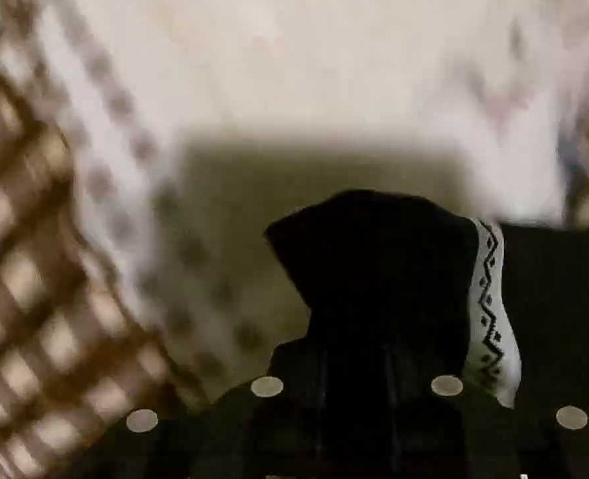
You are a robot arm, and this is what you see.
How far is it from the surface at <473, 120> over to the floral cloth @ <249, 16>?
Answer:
About 8.4 cm.
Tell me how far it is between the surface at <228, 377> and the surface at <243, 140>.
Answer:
About 7.2 cm.
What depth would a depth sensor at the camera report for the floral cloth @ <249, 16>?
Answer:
About 11.7 cm.
